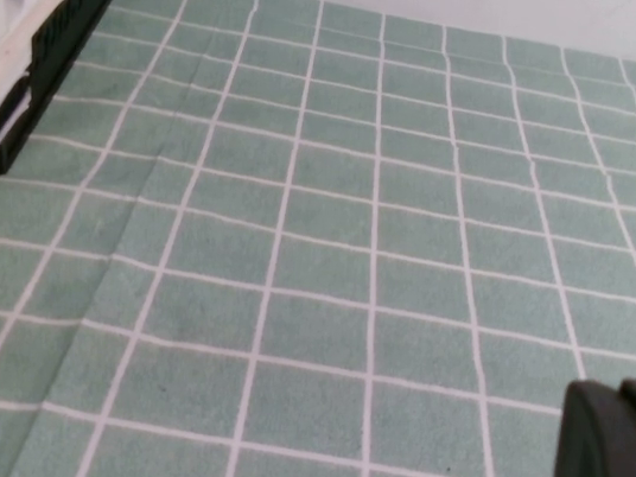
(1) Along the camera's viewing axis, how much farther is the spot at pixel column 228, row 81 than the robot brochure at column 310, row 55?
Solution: I don't see any robot brochure in this image.
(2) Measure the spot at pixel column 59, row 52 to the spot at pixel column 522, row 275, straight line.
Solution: Approximately 23.7 centimeters.
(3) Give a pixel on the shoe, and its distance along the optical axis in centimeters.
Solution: No shoe in view, so I can't say.
